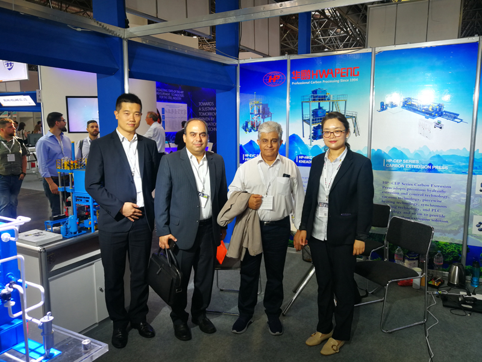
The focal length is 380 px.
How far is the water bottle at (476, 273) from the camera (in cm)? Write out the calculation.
Edges: (476, 260), (474, 287)
Actual size ≈ 27.1 cm
Apparent size = sqrt((476 - 474)^2 + (287 - 260)^2) = 27 px
Distance from the camera = focal length * actual size / apparent size = 380 * 27.1 / 27 = 381.4 cm
